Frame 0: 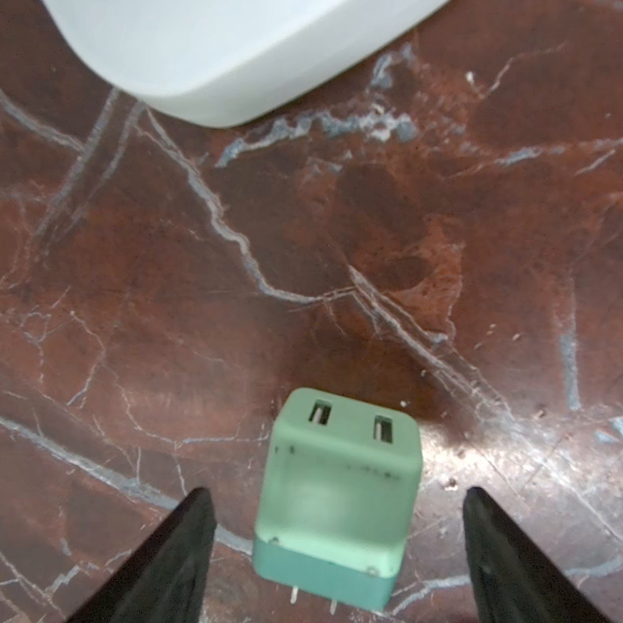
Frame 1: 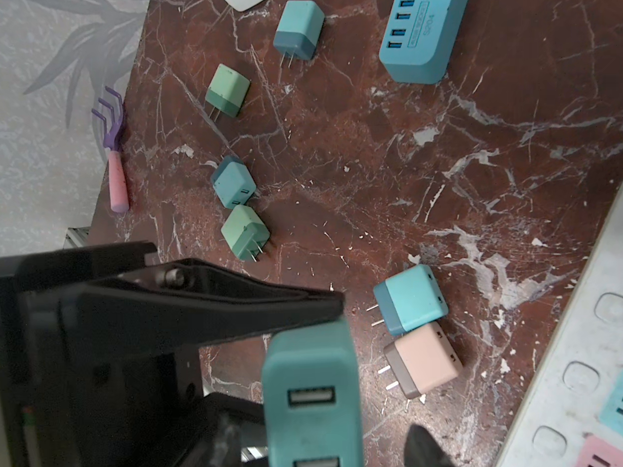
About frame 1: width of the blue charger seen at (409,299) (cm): 4.8
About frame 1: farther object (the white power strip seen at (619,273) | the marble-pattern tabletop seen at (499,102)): marble-pattern tabletop
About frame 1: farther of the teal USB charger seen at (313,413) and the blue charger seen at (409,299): blue charger
